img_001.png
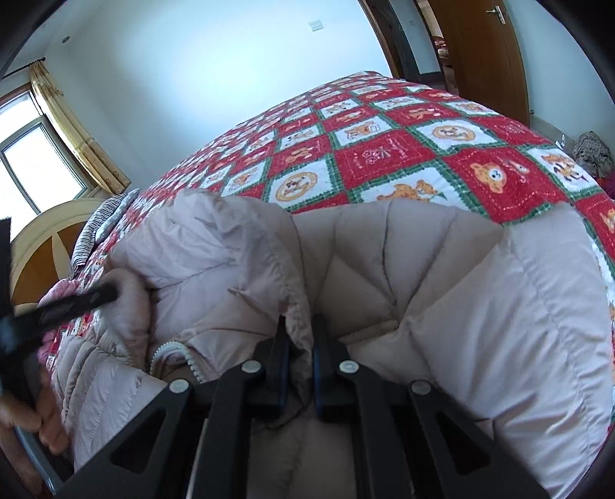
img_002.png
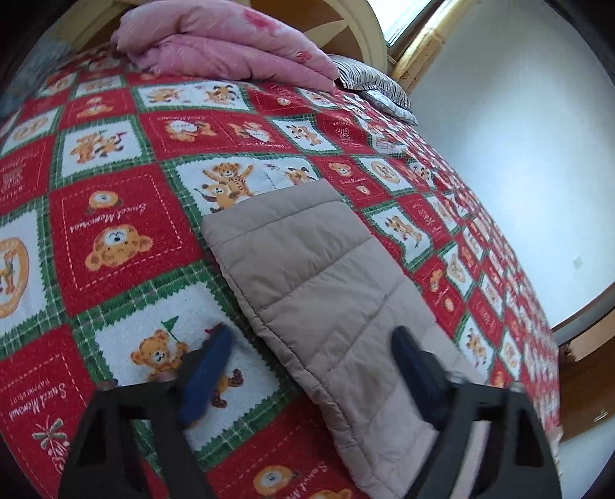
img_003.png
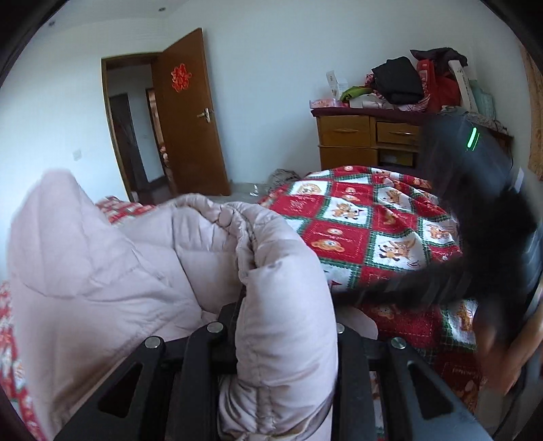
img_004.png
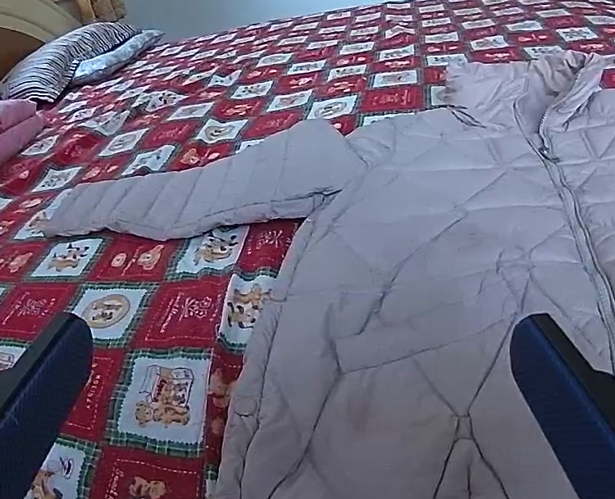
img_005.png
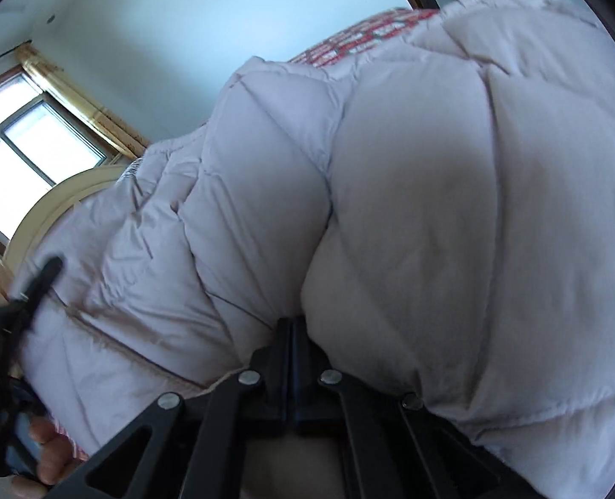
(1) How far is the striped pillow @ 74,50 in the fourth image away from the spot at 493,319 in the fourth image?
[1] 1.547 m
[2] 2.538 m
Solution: [1] 1.547 m
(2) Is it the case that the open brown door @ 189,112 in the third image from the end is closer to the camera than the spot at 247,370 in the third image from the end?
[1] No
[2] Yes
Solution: [1] No
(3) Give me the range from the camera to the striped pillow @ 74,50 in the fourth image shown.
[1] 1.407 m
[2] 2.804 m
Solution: [1] 1.407 m
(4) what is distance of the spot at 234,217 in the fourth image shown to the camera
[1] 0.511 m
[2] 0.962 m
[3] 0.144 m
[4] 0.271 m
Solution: [1] 0.511 m
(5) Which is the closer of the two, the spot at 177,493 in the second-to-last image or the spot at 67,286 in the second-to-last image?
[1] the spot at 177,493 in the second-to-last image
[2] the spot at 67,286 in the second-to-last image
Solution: [1] the spot at 177,493 in the second-to-last image
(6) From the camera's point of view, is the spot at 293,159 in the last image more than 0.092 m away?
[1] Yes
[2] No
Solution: [1] Yes
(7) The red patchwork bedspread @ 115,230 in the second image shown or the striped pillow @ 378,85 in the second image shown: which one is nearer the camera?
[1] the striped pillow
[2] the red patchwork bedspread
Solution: [2] the red patchwork bedspread
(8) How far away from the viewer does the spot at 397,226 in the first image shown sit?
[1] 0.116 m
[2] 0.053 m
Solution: [1] 0.116 m
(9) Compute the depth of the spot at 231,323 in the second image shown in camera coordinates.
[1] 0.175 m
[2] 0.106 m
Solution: [2] 0.106 m
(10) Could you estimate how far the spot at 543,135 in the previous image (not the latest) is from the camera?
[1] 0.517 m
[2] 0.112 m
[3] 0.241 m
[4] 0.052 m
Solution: [1] 0.517 m
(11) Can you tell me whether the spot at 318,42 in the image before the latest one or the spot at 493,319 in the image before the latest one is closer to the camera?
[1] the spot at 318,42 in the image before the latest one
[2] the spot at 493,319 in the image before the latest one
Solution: [2] the spot at 493,319 in the image before the latest one
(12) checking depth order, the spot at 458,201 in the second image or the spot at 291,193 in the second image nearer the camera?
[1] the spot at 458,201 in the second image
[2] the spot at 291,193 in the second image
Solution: [2] the spot at 291,193 in the second image
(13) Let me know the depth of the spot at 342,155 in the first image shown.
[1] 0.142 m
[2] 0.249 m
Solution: [2] 0.249 m
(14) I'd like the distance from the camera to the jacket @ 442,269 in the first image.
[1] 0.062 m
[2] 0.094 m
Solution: [2] 0.094 m
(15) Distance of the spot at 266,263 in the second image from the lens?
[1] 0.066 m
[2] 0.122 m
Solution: [2] 0.122 m
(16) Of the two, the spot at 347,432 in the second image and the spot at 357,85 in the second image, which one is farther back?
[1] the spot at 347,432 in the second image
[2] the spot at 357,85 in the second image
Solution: [2] the spot at 357,85 in the second image
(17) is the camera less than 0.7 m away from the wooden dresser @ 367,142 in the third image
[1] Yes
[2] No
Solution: [2] No
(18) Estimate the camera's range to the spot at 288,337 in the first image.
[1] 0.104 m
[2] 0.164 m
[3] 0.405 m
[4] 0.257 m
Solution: [1] 0.104 m
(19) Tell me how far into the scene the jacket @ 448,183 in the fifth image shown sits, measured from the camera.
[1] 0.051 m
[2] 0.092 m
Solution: [2] 0.092 m
